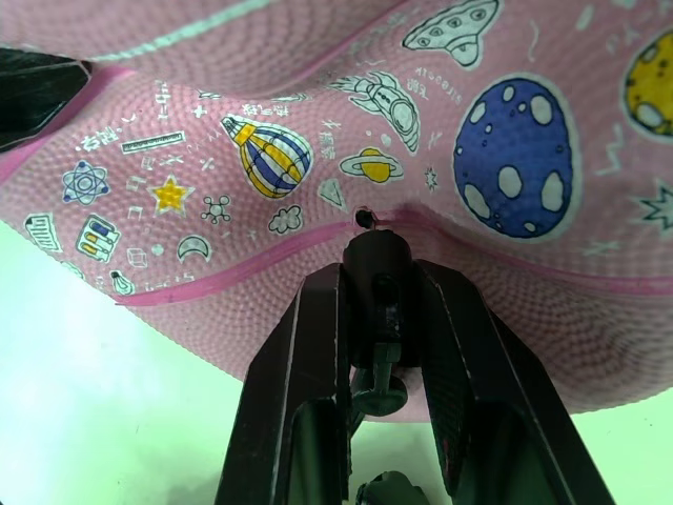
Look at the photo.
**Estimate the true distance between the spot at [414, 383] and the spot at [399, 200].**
Just about 1.7 in.

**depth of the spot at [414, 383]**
Roughly 3.8 in from the viewpoint.

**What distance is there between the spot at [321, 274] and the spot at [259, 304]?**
Roughly 1.0 in in a straight line.

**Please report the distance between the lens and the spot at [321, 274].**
Somewhere near 3.5 in.

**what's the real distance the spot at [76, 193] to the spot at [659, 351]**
They're about 4.8 in apart.

